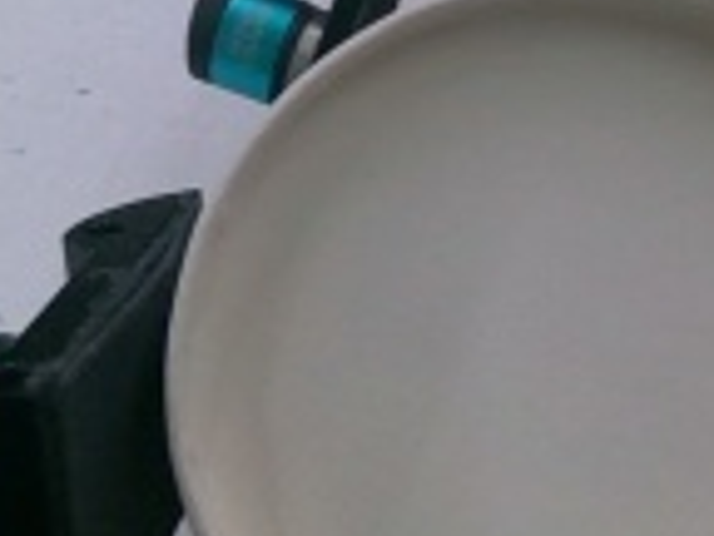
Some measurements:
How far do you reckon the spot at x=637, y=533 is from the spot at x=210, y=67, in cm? around 8.9 cm
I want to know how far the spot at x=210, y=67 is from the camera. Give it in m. around 0.145 m
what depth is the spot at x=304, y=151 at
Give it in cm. around 8.7 cm
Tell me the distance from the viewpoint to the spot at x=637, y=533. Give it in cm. around 8.3 cm
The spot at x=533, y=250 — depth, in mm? around 85 mm
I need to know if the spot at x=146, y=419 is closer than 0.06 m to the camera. no
